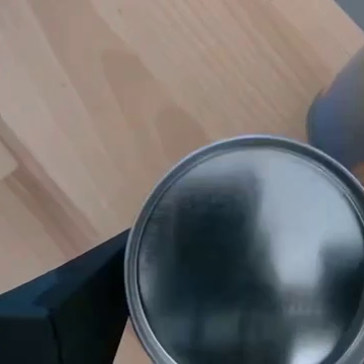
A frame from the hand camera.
How far away is the silver-topped can at (258, 265) from the hand's fingertips, in centimeters? Reply in plain English. Distance from the fingertips to the silver-topped can at (258, 265): 2.7 centimeters.
